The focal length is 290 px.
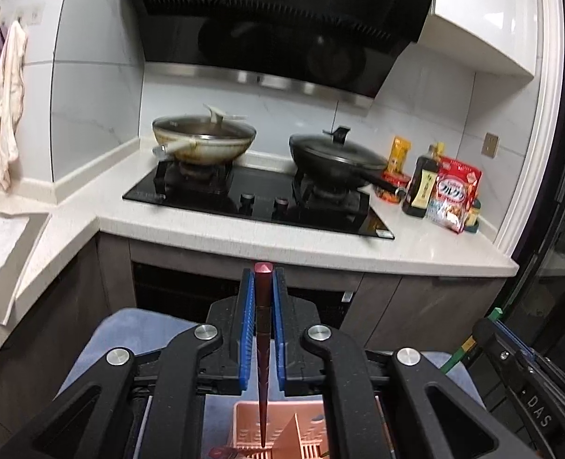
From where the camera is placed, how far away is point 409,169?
1210 millimetres

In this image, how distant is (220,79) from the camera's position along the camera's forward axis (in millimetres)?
976

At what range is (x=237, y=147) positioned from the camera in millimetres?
777

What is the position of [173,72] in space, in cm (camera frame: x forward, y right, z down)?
(90.6, -40.6, -58.2)

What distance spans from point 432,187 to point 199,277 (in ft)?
2.731

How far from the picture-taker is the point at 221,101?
3.346 ft

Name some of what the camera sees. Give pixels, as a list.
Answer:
- pink basket (278, 450)
- stove (257, 197)

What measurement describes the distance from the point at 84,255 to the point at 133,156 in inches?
21.63

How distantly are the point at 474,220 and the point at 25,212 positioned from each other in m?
1.461

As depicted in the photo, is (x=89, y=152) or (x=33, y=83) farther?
(x=89, y=152)

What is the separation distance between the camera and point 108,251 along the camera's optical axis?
0.637m

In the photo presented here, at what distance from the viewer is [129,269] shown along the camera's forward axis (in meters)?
0.669

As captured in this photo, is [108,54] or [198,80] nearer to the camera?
[108,54]

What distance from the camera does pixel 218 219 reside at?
0.694 meters

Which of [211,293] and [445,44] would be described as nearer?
[211,293]

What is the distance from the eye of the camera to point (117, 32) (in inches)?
24.52

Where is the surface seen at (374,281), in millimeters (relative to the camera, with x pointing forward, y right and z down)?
(734, 245, 141)

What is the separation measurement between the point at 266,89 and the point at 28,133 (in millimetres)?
844
